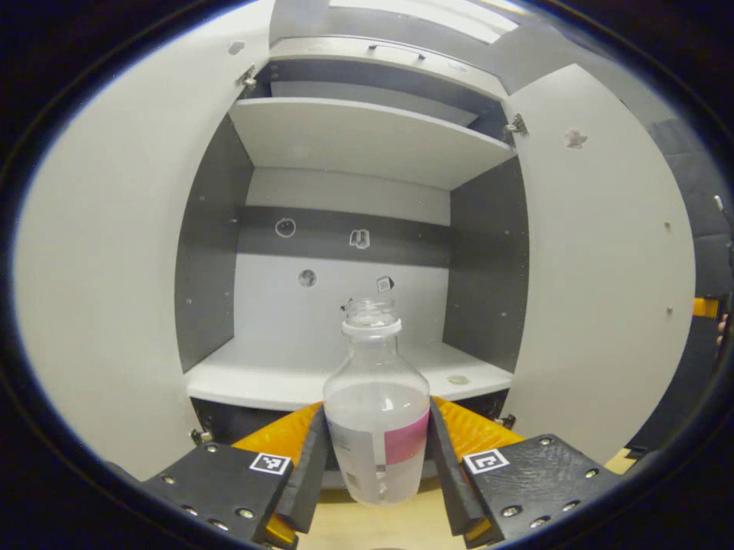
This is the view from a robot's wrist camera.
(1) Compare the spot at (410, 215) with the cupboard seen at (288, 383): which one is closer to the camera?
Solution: I'd say the cupboard seen at (288, 383).
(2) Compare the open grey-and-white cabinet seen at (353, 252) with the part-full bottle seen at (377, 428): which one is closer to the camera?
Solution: I'd say the part-full bottle.
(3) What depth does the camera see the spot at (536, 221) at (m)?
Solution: Somewhere near 0.313 meters.
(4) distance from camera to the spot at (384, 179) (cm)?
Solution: Roughly 56.9 centimeters from the viewpoint.
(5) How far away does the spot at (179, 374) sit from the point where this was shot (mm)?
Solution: I'd say 208 millimeters.
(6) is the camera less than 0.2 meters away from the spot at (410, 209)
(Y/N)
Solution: N
